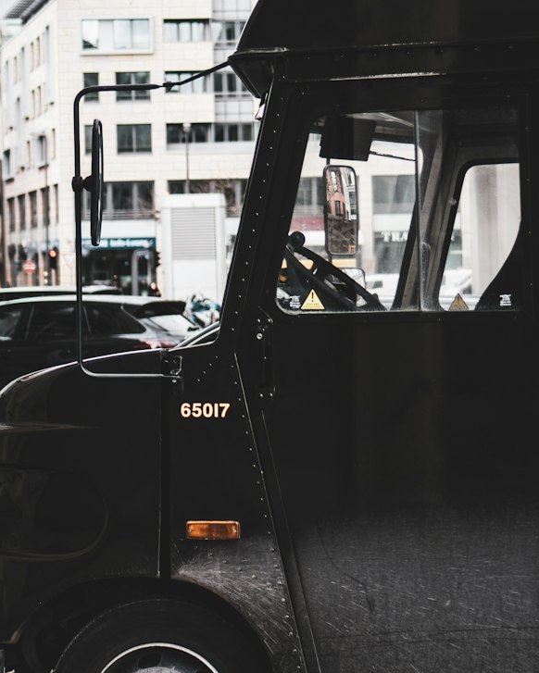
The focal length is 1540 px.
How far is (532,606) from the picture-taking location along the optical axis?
4.36 m

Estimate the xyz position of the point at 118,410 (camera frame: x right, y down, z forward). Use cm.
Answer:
(-46, 22, 467)

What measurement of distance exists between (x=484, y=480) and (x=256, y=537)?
0.69 meters

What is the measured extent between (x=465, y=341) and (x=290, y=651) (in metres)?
1.04

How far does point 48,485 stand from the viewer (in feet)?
15.5

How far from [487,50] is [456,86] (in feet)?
0.44

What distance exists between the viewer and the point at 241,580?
4.55 meters

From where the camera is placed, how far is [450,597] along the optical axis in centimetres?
442

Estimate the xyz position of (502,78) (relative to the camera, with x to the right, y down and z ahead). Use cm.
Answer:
(67, -74, 441)

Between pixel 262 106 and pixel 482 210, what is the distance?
725 mm

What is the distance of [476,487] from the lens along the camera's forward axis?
440 centimetres

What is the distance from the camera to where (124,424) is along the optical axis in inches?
183

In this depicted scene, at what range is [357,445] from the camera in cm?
448

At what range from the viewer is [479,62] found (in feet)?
14.4

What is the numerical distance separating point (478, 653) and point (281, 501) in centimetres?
70

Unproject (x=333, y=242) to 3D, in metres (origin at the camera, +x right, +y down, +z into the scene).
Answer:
(0.19, -0.27, 4.49)

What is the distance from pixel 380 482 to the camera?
4.46 m

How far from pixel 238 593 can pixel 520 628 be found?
816 millimetres
